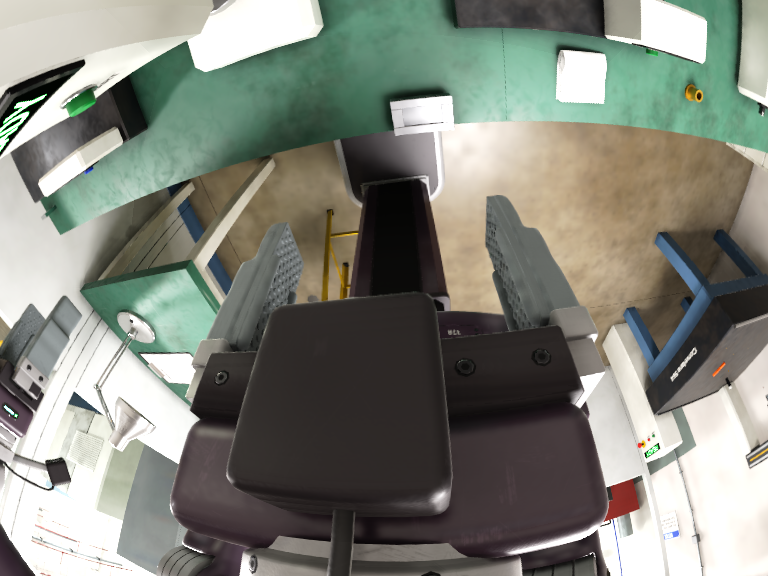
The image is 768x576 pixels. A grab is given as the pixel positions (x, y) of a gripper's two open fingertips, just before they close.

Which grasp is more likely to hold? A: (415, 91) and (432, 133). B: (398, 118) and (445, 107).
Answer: A

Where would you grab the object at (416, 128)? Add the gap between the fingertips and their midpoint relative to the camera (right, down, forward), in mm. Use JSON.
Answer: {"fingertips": [[419, 90], [424, 134]], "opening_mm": 81, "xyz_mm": [64, -294, 488]}

